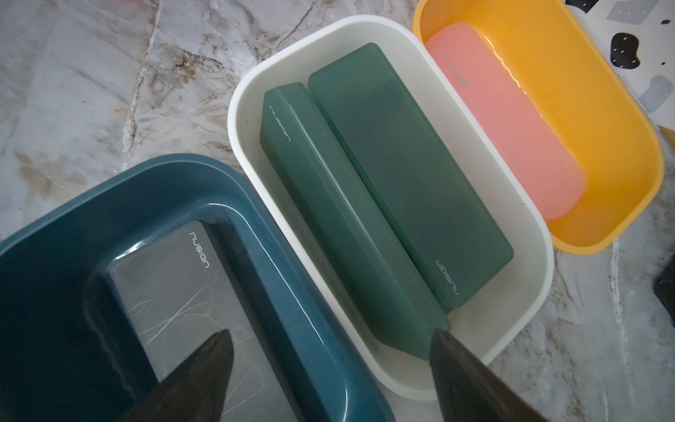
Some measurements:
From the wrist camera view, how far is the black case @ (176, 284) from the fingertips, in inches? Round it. 5in
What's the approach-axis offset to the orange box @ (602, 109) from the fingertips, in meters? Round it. 0.19m
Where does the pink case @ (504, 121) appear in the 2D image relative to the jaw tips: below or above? above
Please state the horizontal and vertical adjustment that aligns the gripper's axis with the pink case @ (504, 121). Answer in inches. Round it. right by 7in and up by 2in
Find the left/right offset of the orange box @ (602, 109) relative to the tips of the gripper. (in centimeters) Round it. right by 26cm
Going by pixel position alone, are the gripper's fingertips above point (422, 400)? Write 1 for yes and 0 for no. 1
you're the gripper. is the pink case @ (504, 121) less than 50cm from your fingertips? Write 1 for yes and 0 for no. 1
